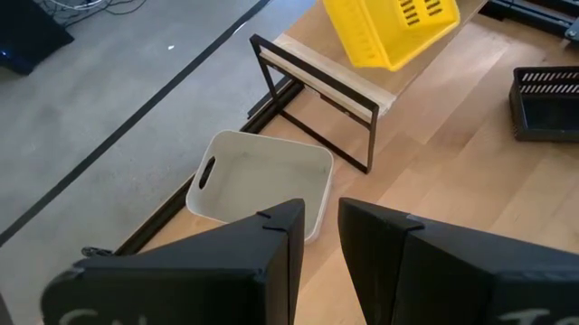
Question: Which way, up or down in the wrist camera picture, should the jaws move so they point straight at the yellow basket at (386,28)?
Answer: Up, toward the yellow basket.

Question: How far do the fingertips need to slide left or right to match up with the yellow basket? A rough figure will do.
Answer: 11 cm to the right to line up with the yellow basket.

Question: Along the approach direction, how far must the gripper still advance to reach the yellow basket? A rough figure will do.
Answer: About 30 cm.

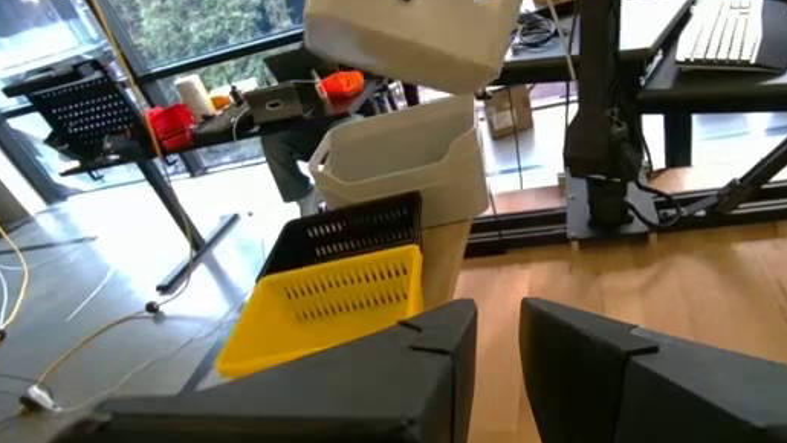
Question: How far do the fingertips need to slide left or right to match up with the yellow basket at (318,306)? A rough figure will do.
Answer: 14 cm to the left to line up with the yellow basket at (318,306).

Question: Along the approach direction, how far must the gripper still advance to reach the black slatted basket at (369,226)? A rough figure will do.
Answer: About 39 cm.

